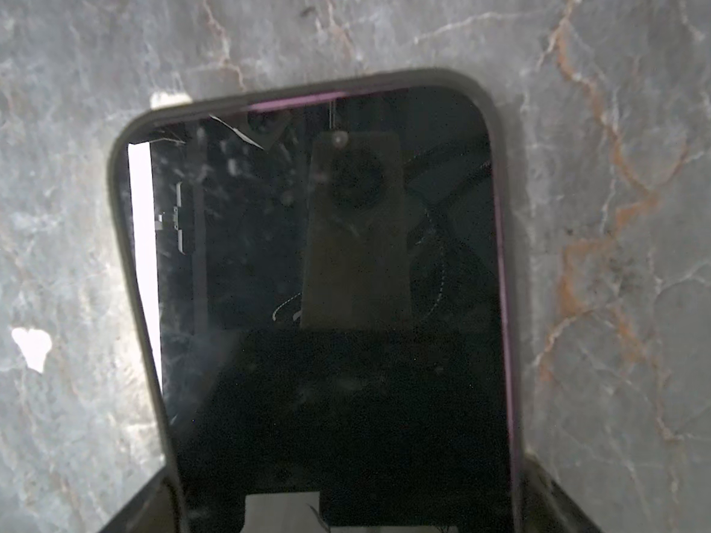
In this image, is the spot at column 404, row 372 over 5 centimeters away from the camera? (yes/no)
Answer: Yes.
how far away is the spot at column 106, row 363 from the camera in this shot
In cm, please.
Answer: 9.3 centimeters.
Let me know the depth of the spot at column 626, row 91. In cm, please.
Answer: 8.5 centimeters.
